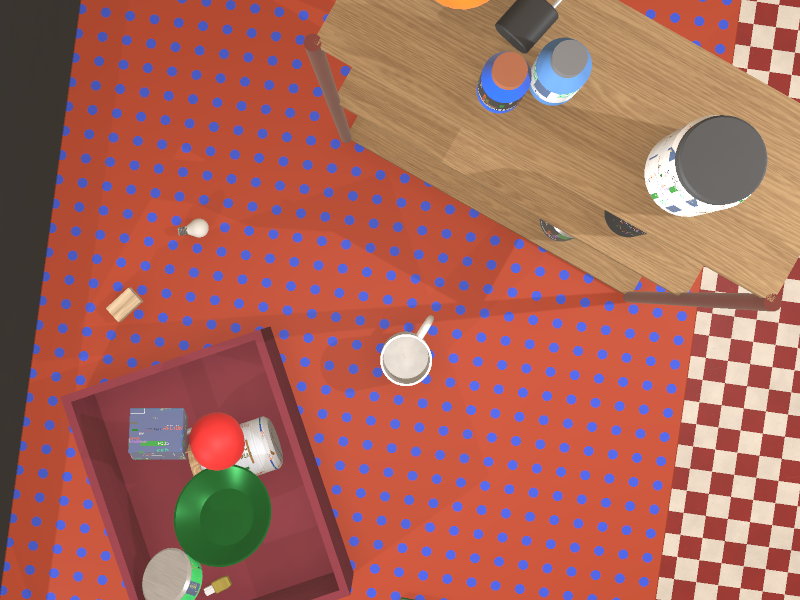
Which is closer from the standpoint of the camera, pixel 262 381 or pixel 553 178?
pixel 553 178

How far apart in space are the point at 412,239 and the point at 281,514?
0.47 m

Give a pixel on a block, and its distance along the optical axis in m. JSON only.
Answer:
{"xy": [124, 304], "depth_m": 1.608}

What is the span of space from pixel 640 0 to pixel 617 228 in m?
0.52

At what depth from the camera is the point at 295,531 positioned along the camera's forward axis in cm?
162.6

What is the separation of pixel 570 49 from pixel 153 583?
99.1cm

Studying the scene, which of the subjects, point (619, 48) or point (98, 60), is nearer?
point (619, 48)

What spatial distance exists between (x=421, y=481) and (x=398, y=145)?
51.5 centimetres

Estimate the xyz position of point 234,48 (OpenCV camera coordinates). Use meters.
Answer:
(-0.253, -0.385, 1.620)

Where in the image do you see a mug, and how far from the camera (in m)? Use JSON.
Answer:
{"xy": [407, 356], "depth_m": 1.622}

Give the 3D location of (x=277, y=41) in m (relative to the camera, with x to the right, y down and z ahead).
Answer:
(-0.187, -0.395, 1.620)

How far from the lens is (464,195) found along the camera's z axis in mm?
1612

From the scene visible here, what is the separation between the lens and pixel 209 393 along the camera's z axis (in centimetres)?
162.3

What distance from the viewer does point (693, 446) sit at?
228.7cm

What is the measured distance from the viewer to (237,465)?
1.54 m

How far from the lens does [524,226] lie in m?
1.61

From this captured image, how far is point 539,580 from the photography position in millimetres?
1630

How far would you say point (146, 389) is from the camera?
5.326ft

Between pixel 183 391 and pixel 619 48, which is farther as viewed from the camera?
pixel 183 391
